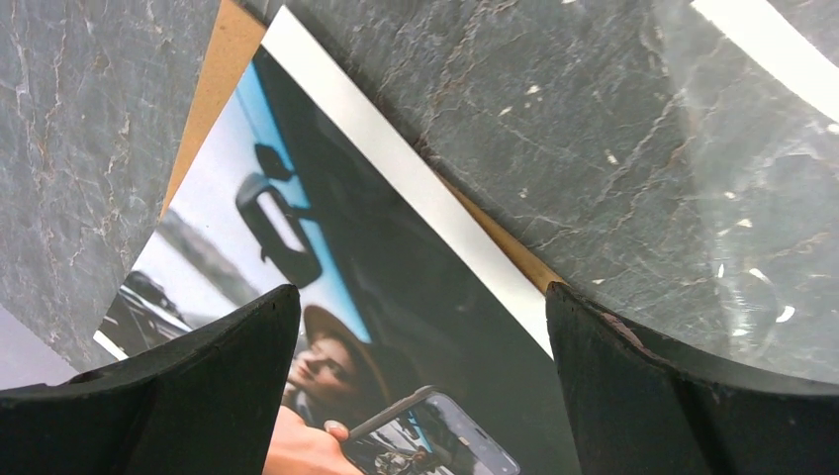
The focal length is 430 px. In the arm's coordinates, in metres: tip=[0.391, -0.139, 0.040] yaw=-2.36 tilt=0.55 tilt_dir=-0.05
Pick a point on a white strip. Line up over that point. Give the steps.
White strip: at (289, 44)
Where the gripper would land: (443, 260)
Error right in the image ≈ -0.056 m
Error up in the image ≈ 0.077 m
Image right, in the arm's axes = (cos(yaw), sin(yaw)) = (cos(-2.36), sin(-2.36)) = (-0.710, -0.704)
Image up, in the arm's axes = (-sin(yaw), cos(yaw)) = (0.704, -0.710)
Move = error right × image right + error up × image up = -0.056 × (-0.710, -0.704) + 0.077 × (0.704, -0.710) = (0.094, -0.015) m
New position = tip + move = (0.391, -0.139) + (0.094, -0.015) = (0.485, -0.154) m
Distance to move = √(0.094² + (-0.015)²) = 0.095 m
Lined up to begin with (within 0.02 m)? 0.095 ≥ 0.02, so no
